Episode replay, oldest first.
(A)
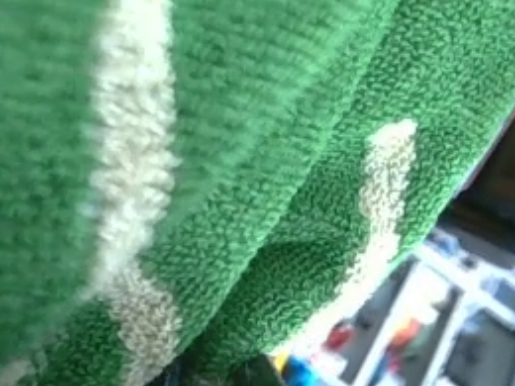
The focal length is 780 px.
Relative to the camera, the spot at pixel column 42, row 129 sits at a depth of 80 millimeters.
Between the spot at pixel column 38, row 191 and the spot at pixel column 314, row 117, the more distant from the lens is the spot at pixel column 314, row 117.
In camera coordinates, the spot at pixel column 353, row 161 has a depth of 129 millimeters.
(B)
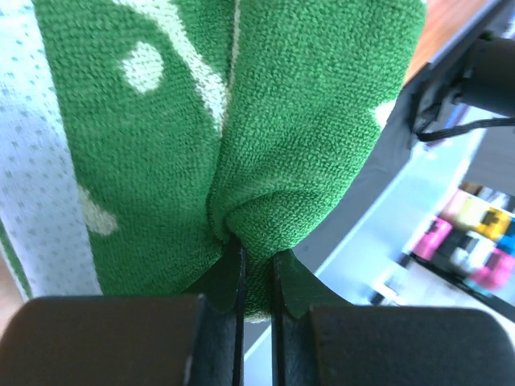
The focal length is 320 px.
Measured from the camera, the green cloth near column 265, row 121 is 103 millimeters away.
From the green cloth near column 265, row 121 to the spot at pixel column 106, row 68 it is 49 millimeters.
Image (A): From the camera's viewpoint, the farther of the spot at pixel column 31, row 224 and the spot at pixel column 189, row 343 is the spot at pixel column 189, row 343.
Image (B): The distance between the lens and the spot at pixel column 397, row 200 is 397 millimeters.
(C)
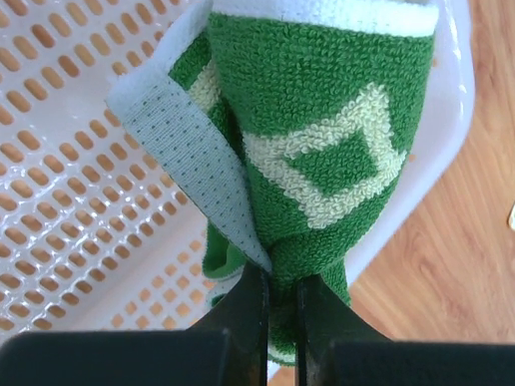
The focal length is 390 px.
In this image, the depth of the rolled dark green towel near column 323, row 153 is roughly 91 millimeters.
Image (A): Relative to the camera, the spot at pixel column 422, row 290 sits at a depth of 5540 millimeters.
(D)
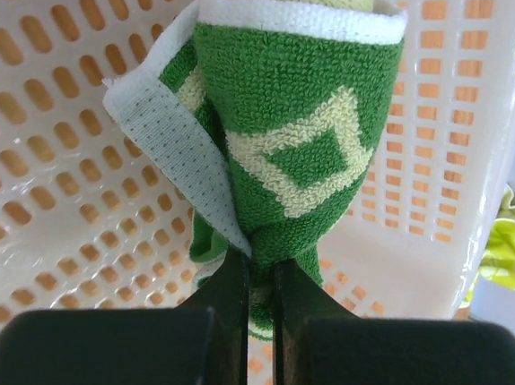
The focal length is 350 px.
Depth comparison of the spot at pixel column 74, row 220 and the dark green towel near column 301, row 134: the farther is the spot at pixel column 74, row 220.
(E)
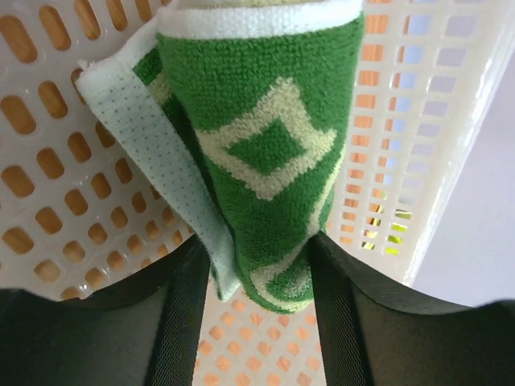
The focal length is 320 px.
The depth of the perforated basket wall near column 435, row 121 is 130 millimeters.
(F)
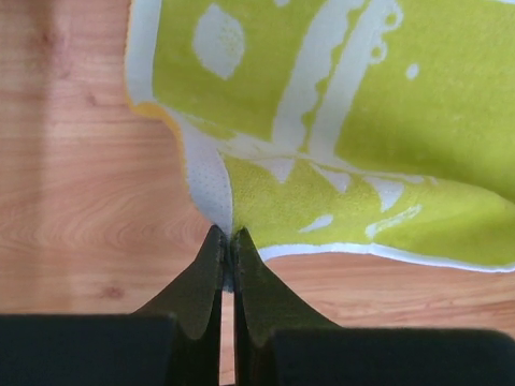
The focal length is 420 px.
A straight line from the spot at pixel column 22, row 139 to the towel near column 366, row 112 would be 211 millimeters long.
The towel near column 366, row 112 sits 277 millimeters from the camera.
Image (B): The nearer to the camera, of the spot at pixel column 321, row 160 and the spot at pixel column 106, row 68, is the spot at pixel column 106, row 68.
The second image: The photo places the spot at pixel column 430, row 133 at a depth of 296 millimeters.
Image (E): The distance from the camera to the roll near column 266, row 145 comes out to 92 millimeters.
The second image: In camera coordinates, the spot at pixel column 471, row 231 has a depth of 3832 millimeters.
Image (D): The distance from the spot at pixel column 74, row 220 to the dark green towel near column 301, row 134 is 100 millimeters.
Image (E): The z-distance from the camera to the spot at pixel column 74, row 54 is 87 millimeters.
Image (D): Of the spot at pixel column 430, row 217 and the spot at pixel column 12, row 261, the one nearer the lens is the spot at pixel column 12, row 261.
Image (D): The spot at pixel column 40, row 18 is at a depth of 108 millimeters.
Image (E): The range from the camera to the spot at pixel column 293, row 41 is 75 millimeters.
